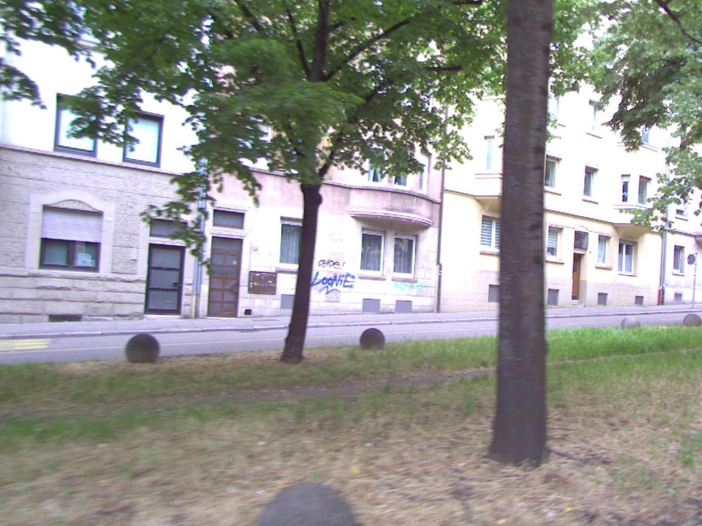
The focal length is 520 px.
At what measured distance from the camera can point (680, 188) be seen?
30.1 feet

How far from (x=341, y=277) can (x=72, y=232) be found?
862 cm

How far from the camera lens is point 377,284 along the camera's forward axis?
805 inches

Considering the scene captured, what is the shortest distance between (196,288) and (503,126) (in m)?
15.7

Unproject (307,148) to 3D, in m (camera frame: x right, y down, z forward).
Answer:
(-0.59, -1.54, 7.48)

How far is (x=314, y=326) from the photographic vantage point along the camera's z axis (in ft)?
49.9

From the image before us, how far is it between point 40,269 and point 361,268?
33.7ft

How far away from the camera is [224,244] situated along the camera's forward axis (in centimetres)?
1811

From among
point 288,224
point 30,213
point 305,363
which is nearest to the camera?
point 305,363

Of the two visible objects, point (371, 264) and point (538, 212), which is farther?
point (371, 264)

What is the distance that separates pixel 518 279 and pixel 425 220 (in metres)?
18.1

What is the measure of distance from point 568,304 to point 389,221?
10147mm

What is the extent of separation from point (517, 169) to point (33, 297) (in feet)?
52.3

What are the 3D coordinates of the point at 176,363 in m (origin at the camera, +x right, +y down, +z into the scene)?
(-2.44, 1.37, 7.62)

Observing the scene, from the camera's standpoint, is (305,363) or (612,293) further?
(612,293)

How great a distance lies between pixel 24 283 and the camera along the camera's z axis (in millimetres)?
15562

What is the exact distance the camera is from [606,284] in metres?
26.7

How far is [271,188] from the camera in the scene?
1865cm

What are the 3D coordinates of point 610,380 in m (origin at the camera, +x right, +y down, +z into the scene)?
(3.23, 1.40, 6.18)

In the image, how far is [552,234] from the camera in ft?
83.3

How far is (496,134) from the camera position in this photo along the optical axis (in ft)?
10.5

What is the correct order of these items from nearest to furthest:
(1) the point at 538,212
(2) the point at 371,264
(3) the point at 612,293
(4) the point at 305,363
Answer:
(1) the point at 538,212 → (4) the point at 305,363 → (2) the point at 371,264 → (3) the point at 612,293

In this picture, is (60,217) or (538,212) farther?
(60,217)
